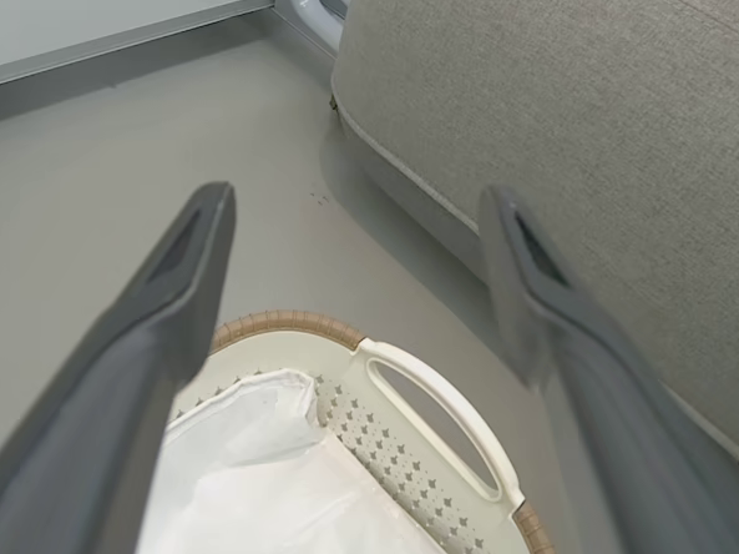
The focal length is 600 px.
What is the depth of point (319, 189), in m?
0.649
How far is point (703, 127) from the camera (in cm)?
33.6
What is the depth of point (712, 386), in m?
0.383
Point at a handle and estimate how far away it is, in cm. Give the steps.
Location: (502, 493)
Edge pixels: (368, 338), (523, 500)
Apparent size = √((523 − 368)² + (500 − 338)²) = 224 px
Actual size ≈ 11.8 cm
Depth = focal length × actual size / apparent size = 600 × 11.8 / 224 = 31.6 cm
